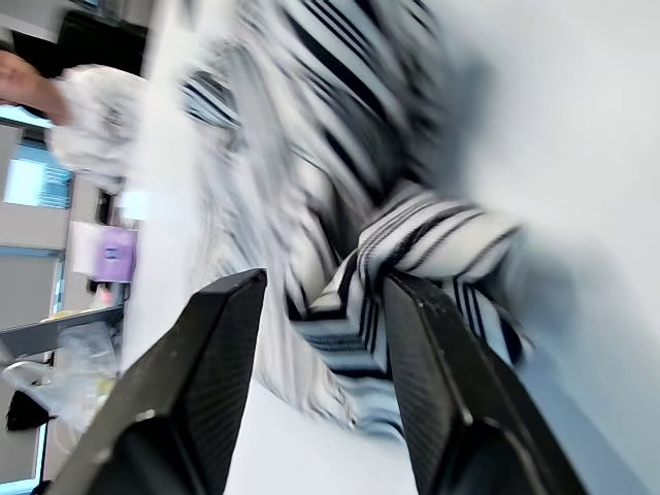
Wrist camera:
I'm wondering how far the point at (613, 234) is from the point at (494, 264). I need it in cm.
3.5 cm

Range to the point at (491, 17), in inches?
4.6 in

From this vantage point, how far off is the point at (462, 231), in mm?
82 mm

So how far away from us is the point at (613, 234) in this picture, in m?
0.085 m

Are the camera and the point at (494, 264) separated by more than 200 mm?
no

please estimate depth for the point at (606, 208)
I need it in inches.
3.4 in

